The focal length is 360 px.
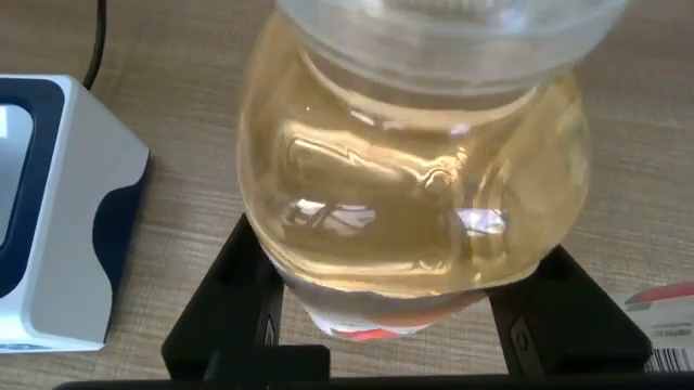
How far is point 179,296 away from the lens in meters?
0.173

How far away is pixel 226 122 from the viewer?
214 millimetres

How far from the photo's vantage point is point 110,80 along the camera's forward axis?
0.224 m

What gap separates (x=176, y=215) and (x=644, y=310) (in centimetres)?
21.7

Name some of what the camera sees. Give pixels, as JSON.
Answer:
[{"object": "bottle", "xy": [412, 183]}]

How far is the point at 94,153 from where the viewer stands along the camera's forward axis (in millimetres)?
152

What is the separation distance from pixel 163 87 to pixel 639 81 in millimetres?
323

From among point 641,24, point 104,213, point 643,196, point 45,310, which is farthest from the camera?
point 641,24

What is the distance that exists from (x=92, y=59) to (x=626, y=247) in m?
0.337

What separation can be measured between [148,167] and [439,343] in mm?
185

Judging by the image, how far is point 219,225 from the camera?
7.37 inches

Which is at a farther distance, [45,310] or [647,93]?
[647,93]

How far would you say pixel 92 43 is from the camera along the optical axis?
229 mm

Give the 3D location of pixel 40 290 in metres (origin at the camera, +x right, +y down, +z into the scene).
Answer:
(-0.105, 0.034, 0.121)

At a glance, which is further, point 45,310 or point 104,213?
point 104,213

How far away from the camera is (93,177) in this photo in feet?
0.496

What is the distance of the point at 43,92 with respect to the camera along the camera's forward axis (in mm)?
138

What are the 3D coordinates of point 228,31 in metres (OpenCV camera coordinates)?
(-0.081, -0.113, 0.245)
